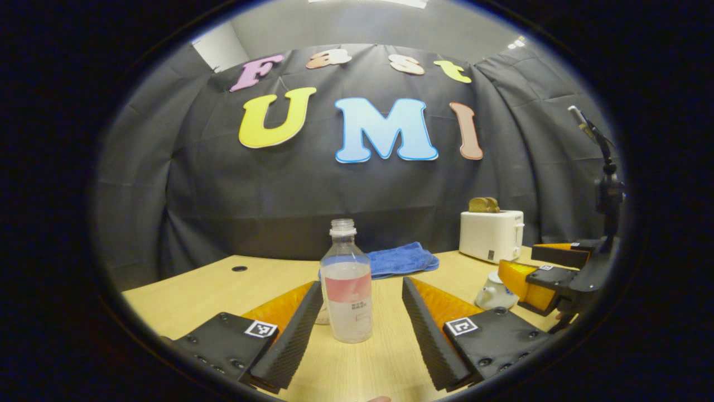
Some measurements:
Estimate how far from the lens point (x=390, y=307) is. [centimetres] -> 29.0 centimetres
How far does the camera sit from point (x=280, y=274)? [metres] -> 0.467 metres
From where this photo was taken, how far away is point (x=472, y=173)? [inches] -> 24.2 inches
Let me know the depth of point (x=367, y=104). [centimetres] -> 60.7 centimetres
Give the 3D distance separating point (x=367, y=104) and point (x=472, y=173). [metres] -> 0.534 metres
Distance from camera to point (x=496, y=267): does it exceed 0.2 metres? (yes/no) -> yes
